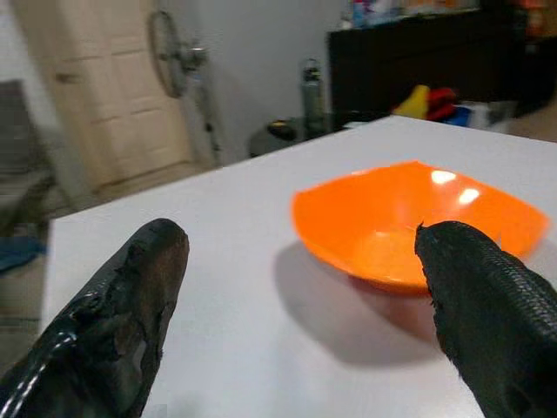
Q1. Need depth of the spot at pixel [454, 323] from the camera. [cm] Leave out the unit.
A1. 8.1

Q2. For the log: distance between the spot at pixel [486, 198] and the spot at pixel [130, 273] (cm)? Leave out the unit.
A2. 34.8

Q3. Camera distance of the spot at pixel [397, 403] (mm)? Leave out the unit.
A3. 226

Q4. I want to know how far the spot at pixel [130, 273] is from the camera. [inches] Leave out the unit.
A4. 2.8

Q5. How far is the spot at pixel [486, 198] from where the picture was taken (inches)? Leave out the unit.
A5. 13.2

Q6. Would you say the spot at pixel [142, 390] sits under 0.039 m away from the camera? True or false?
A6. false

